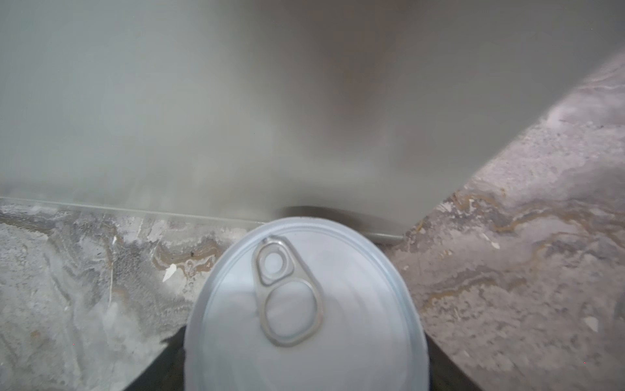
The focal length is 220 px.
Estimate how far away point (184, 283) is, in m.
0.153
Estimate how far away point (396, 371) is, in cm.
6.5
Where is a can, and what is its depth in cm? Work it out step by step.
Location: (304, 318)
Endpoints: (195, 304), (413, 304)
Apparent span = 413 - 195 = 218 px
Real span ≈ 7.3 cm
Distance from the camera = focal length · real span / apparent span = 220 · 7.3 / 218 = 7.4 cm
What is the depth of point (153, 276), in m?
0.160
